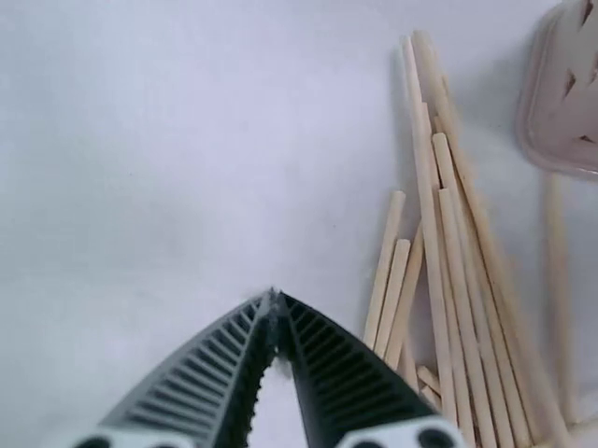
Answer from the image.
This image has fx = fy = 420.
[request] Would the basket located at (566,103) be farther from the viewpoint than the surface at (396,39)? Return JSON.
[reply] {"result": false}
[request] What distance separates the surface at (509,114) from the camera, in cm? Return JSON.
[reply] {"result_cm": 18.0}
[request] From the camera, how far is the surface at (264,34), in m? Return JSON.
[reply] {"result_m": 0.185}
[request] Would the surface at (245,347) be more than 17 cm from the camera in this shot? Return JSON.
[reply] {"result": false}
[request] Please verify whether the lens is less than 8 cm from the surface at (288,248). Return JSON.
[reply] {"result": false}
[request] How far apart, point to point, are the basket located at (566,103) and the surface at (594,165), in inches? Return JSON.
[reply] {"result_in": 1.5}
